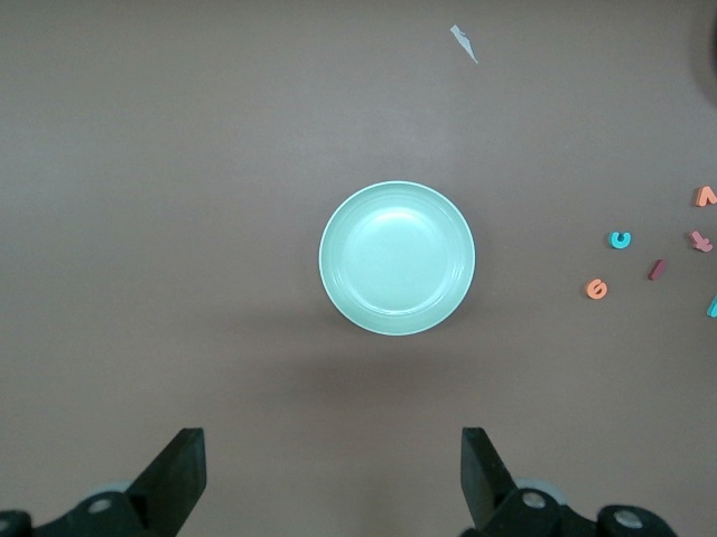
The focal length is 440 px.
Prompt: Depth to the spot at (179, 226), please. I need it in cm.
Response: 57.3

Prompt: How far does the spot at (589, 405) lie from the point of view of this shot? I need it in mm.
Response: 597

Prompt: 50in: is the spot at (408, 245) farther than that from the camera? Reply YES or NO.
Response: NO.

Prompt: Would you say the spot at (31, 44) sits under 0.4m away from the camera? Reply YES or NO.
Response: NO.

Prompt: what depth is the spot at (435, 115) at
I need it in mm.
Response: 550

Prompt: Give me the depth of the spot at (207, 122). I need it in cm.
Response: 55.5

